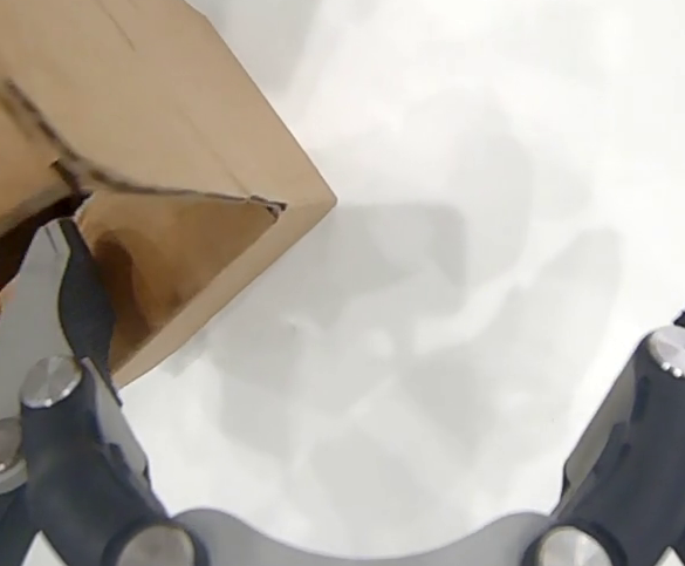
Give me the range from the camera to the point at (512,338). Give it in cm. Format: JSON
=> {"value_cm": 19.7}
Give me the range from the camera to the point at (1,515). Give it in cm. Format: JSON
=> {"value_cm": 8.9}
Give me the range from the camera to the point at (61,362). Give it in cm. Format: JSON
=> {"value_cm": 9.2}
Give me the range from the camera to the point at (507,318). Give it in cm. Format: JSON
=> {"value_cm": 19.6}
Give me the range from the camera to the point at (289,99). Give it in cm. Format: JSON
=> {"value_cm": 19.2}
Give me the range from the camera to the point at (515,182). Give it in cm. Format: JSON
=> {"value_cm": 18.7}
